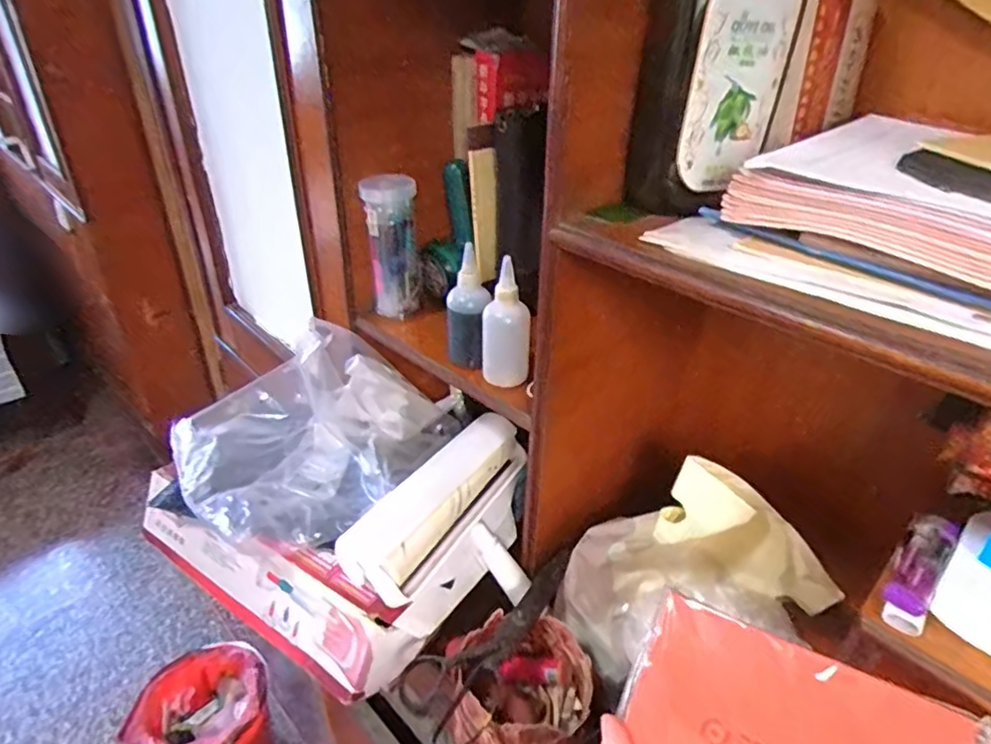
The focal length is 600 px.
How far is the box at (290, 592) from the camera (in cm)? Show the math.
Edge pixels: (145, 506), (393, 680)
Physical size ≈ 31.1 cm
Size in the image = √((393 − 145)² + (680 − 506)²) = 303 px
Depth = focal length × physical size ÷ size in the image = 600 × 31.1 ÷ 303 = 61.6 cm
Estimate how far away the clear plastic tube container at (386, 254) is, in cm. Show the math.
Edge pixels: (385, 173), (405, 317)
Physical size ≈ 16.2 cm
Size in the image = √((405 − 385)² + (317 − 173)²) = 145 px
Depth = focal length × physical size ÷ size in the image = 600 × 16.2 ÷ 145 = 67.0 cm
